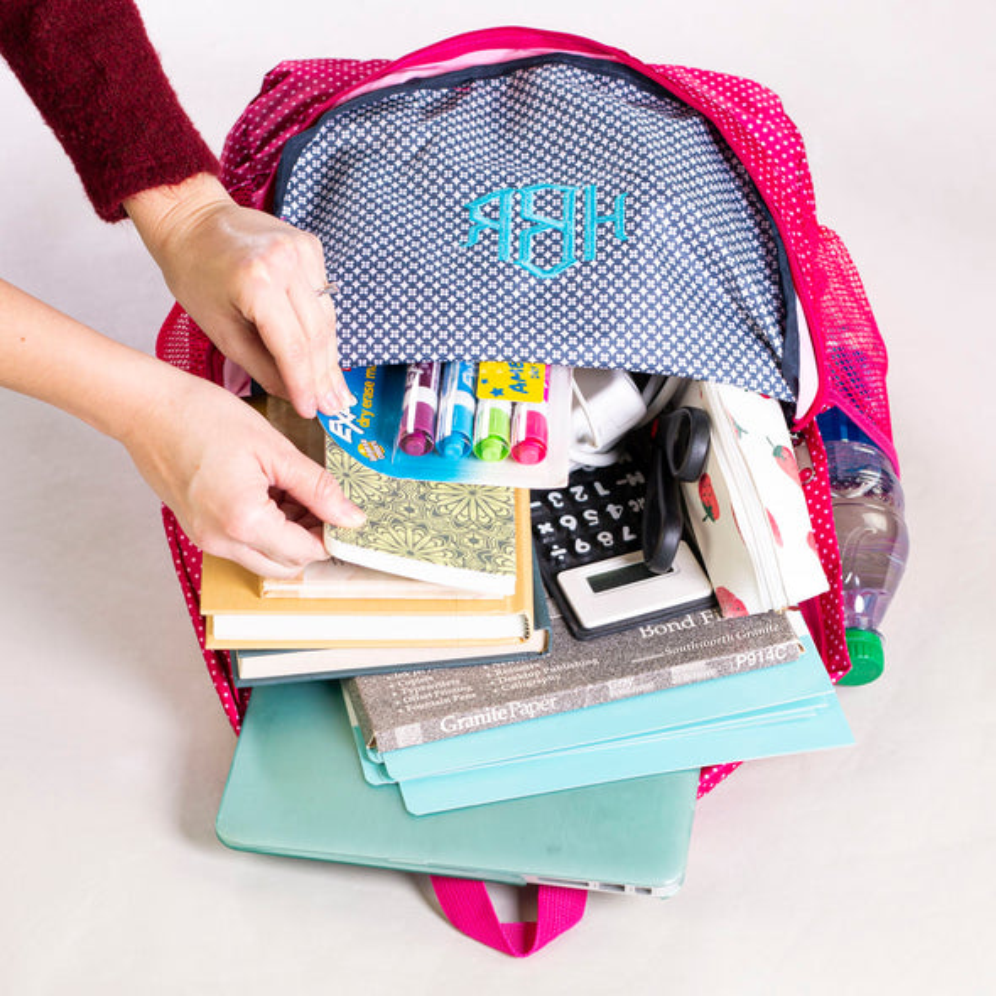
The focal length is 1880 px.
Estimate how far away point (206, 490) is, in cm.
101.7
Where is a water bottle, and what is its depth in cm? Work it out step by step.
Pixel: (865, 537)
Edges: (841, 412), (871, 679)
Apparent size = sqrt((871 - 841)^2 + (679 - 412)^2) = 269 px
True size ≈ 18.2 cm
Depth = focal length * true size / apparent size = 1880 * 18.2 / 269 = 127.2 cm
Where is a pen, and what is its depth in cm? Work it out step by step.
Pixel: (530, 427)
Edges: (524, 463), (546, 367)
Apparent size = sqrt((546 - 524)^2 + (463 - 367)^2) = 98 px
True size ≈ 5.7 cm
Depth = focal length * true size / apparent size = 1880 * 5.7 / 98 = 109.3 cm
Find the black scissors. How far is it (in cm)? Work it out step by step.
Pixel: (665, 476)
Edges: (654, 571), (687, 407)
Apparent size = sqrt((687 - 654)^2 + (571 - 407)^2) = 167 px
True size ≈ 10.0 cm
Depth = focal length * true size / apparent size = 1880 * 10.0 / 167 = 112.6 cm
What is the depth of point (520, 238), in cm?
113.9
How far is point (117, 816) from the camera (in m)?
1.16
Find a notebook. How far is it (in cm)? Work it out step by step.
Pixel: (476, 841)
Edges: (230, 774), (686, 855)
Apparent size = sqrt((686 - 230)^2 + (855 - 774)^2) = 463 px
True size ≈ 26.8 cm
Depth = focal length * true size / apparent size = 1880 * 26.8 / 463 = 108.8 cm
